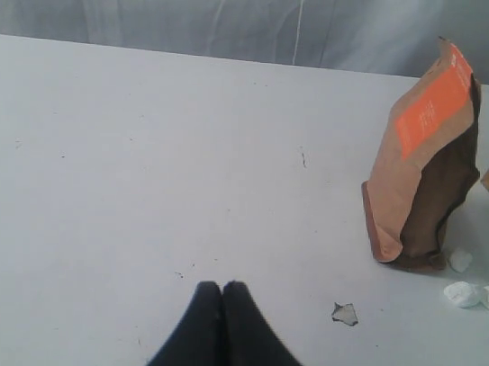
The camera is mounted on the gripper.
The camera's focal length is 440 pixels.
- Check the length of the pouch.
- 177 millimeters.
